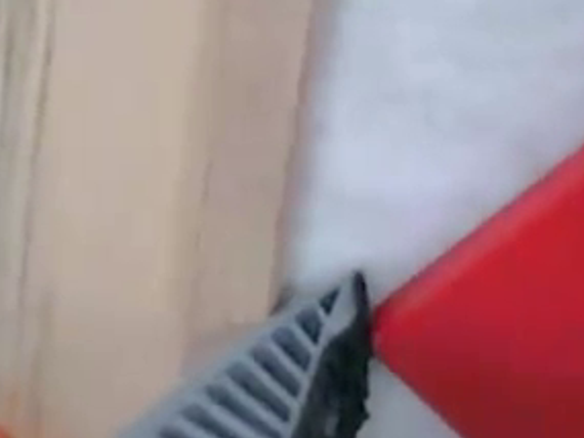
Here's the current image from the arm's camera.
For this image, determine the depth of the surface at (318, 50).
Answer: Somewhere near 10.2 centimetres.
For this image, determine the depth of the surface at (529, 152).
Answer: Somewhere near 10.3 centimetres.
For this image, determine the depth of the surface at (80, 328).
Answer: Somewhere near 12.1 centimetres.
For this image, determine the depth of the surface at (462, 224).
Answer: Somewhere near 10.8 centimetres.
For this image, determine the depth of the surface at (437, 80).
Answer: Somewhere near 10.1 centimetres.
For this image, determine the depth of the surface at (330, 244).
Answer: Somewhere near 11.2 centimetres.
